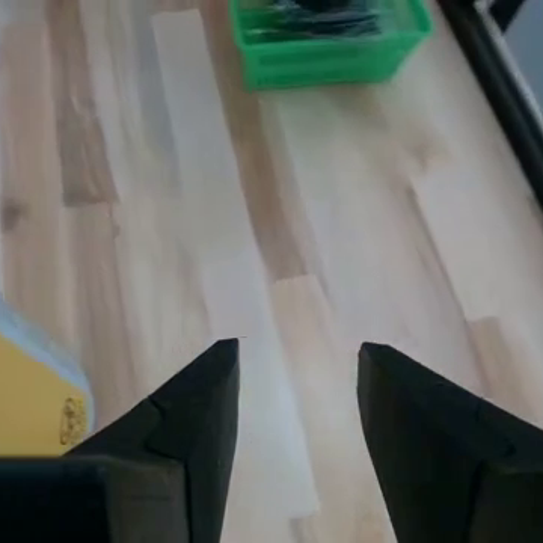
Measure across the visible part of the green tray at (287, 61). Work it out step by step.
True span ≈ 14.3 cm
Edges: (237, 44), (418, 44)
Span in the image = 418 - 237 = 181 px
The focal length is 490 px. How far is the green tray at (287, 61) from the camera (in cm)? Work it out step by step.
Depth = focal length × true span / span in the image = 490 × 14.3 / 181 = 38.7 cm
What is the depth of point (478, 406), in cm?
7.3
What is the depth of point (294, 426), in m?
0.309
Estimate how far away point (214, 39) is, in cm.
42.8
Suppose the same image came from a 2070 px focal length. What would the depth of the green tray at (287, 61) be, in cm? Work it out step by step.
Depth = focal length × true span / span in the image = 2070 × 14.3 / 181 = 163.5 cm
